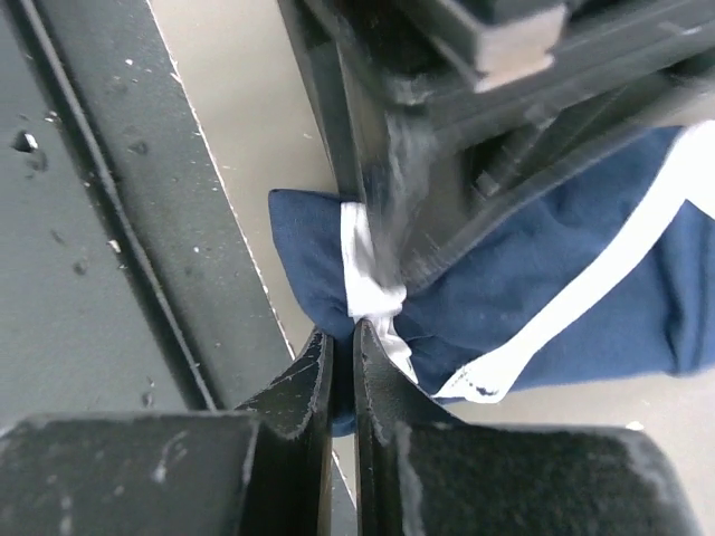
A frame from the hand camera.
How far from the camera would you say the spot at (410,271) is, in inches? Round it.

5

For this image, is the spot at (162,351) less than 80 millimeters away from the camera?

No.

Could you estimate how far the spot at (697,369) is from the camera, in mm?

155

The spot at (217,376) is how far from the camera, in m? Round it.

0.17

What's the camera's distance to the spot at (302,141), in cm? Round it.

15

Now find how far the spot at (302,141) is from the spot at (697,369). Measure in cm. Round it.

16

